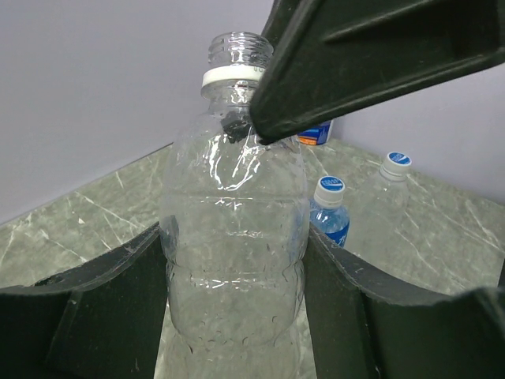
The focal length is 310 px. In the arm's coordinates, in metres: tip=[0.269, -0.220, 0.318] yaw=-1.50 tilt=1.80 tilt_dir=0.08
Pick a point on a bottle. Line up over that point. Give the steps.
Bottle: pixel (233, 213)
Where the gripper would land: (239, 228)
Offset right in the image ≈ 0.000 m
Offset up in the image ≈ -0.032 m, ignoring height (the point only appears above the landing spot because of the viewpoint)
Image right, in the arm's axes = (cos(yaw), sin(yaw)) = (cos(-1.50), sin(-1.50)) = (0.071, -0.997)
Image up, in the arm's axes = (-sin(yaw), cos(yaw)) = (0.997, 0.071)
Move = offset right × image right + offset up × image up = 0.000 × (0.071, -0.997) + (-0.032) × (0.997, 0.071) = (-0.032, -0.002) m
Goal = tip + move = (0.269, -0.220) + (-0.032, -0.002) = (0.237, -0.222) m
Length of the move = √((-0.032)² + (-0.002)²) = 0.032 m
Lined up to begin with (within 0.02 m)? 0.032 ≥ 0.02, so no
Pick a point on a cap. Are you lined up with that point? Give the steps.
Cap: pixel (328, 195)
Where the gripper would land: (239, 228)
Offset right in the image ≈ 0.087 m
Offset up in the image ≈ 0.151 m
Image right, in the arm's axes = (cos(yaw), sin(yaw)) = (cos(-1.50), sin(-1.50)) = (0.071, -0.997)
Image up, in the arm's axes = (-sin(yaw), cos(yaw)) = (0.997, 0.071)
Move = offset right × image right + offset up × image up = 0.087 × (0.071, -0.997) + 0.151 × (0.997, 0.071) = (0.157, -0.076) m
Goal = tip + move = (0.269, -0.220) + (0.157, -0.076) = (0.426, -0.296) m
Length of the move = √(0.157² + (-0.076)²) = 0.174 m
Lined up (within 0.02 m)? 0.174 ≥ 0.02, so no
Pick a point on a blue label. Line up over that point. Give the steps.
Blue label: pixel (398, 158)
Where the gripper would land: (239, 228)
Offset right in the image ≈ 0.180 m
Offset up in the image ≈ 0.212 m
Image right, in the arm's axes = (cos(yaw), sin(yaw)) = (cos(-1.50), sin(-1.50)) = (0.071, -0.997)
Image up, in the arm's axes = (-sin(yaw), cos(yaw)) = (0.997, 0.071)
Move = offset right × image right + offset up × image up = 0.180 × (0.071, -0.997) + 0.212 × (0.997, 0.071) = (0.224, -0.164) m
Goal = tip + move = (0.269, -0.220) + (0.224, -0.164) = (0.493, -0.384) m
Length of the move = √(0.224² + (-0.164)²) = 0.278 m
Lined up to begin with (within 0.02 m)? 0.278 ≥ 0.02, so no
